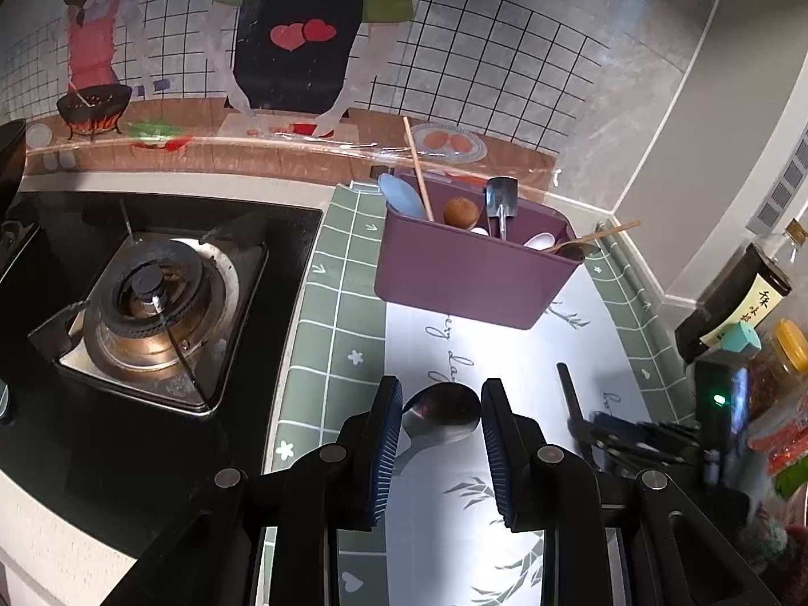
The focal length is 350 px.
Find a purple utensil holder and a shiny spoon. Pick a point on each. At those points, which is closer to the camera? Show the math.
Purple utensil holder: pixel (439, 267), depth ≈ 32.0 cm
Shiny spoon: pixel (442, 414), depth ≈ 13.1 cm
Depths: 13.1 < 32.0
Answer: shiny spoon
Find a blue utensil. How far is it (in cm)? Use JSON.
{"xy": [398, 192], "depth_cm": 28.6}
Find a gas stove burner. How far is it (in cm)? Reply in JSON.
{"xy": [166, 270], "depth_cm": 25.8}
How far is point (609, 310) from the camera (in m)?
0.45
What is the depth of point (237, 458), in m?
0.20
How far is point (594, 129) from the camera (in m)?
0.45
